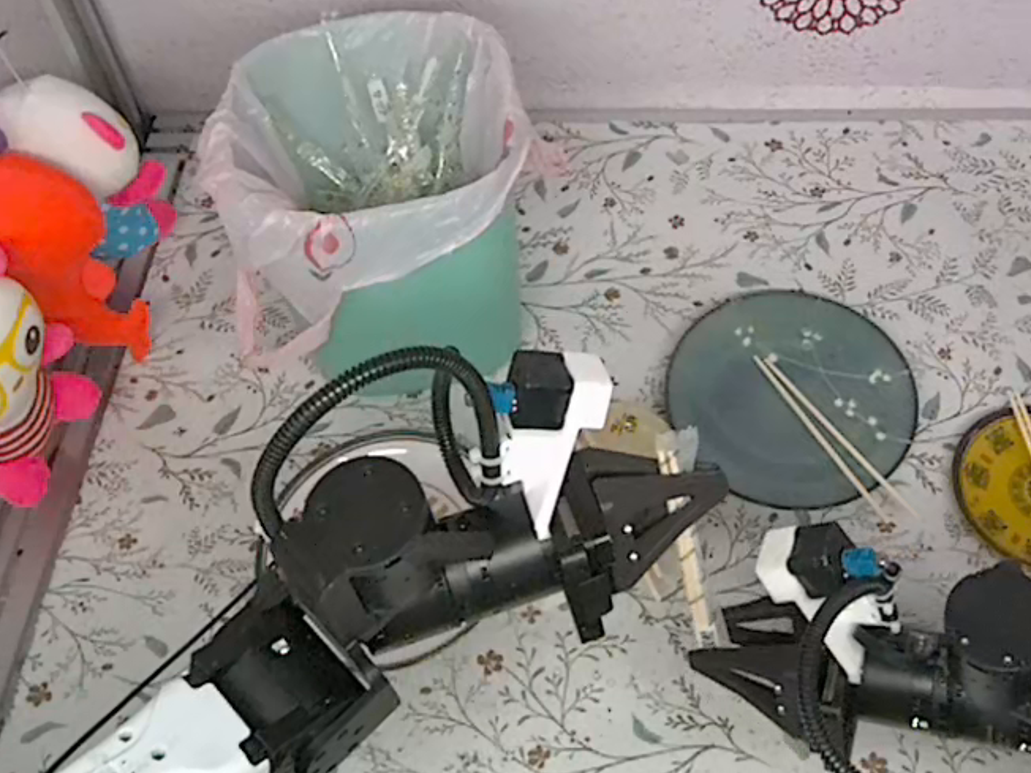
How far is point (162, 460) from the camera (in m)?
0.985
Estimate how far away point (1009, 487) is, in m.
0.970
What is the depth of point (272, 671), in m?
0.569
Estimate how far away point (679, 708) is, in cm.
85.8
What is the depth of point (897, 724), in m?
0.664
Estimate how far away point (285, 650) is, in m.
0.578
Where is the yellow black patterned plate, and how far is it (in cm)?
(1000, 493), 96.3 cm
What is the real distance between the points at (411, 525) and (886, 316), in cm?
64.2
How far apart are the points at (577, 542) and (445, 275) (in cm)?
30.4
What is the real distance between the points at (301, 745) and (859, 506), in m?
0.515
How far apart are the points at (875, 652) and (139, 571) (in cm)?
58.7
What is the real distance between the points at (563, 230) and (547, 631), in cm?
39.5
